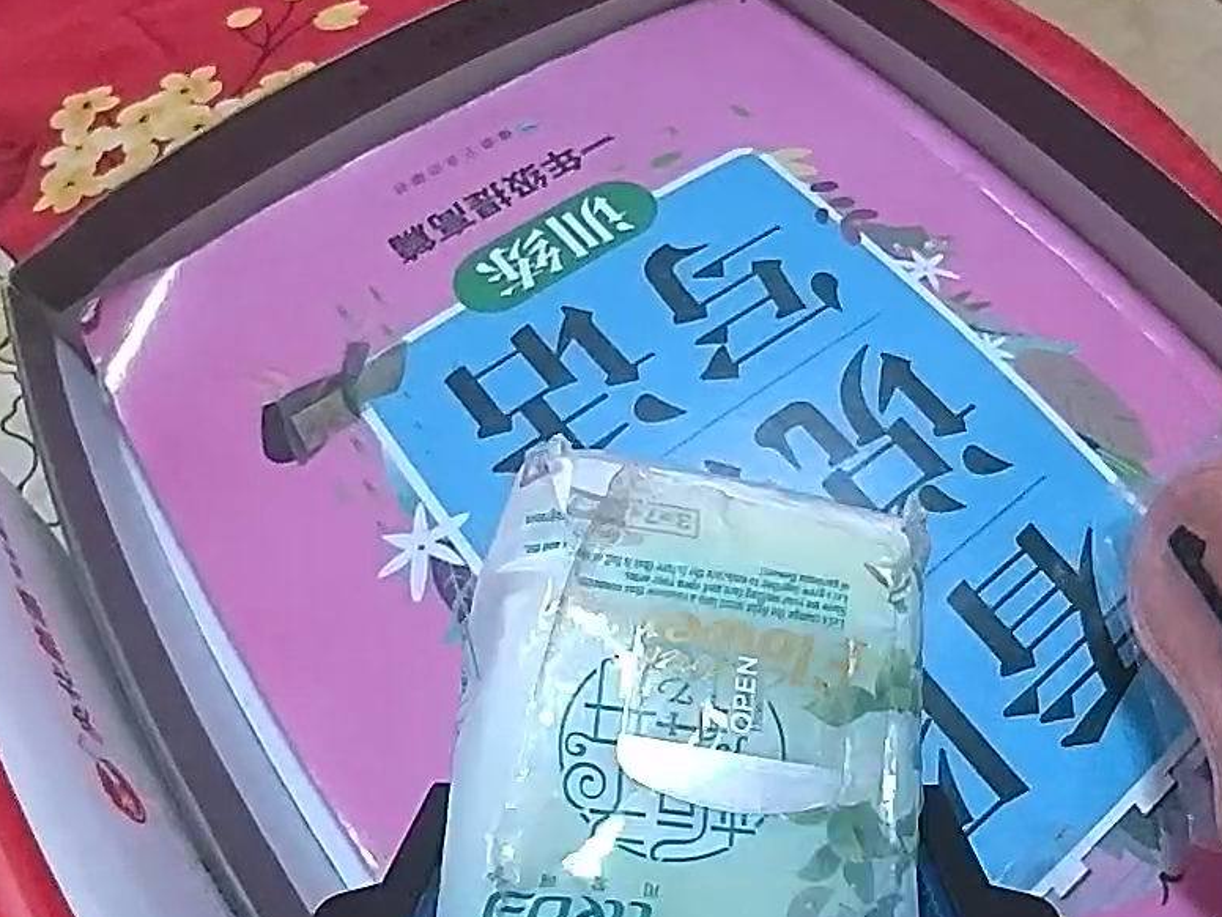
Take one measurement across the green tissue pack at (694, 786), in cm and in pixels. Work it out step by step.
Physical size ~ 5.2 cm
Endpoints: (455, 775), (919, 797)
Size in pixels = sqrt((919 - 455)**2 + (797 - 775)**2) = 465 px
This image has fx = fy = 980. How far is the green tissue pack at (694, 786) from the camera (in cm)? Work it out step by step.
Depth = focal length * physical size / size in pixels = 980 * 5.2 / 465 = 11.0 cm
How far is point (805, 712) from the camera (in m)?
0.11
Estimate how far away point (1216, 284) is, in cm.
19.3
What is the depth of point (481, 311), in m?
0.20
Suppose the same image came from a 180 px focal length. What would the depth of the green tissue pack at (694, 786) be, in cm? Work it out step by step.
Depth = focal length * physical size / size in pixels = 180 * 5.2 / 465 = 2.0 cm
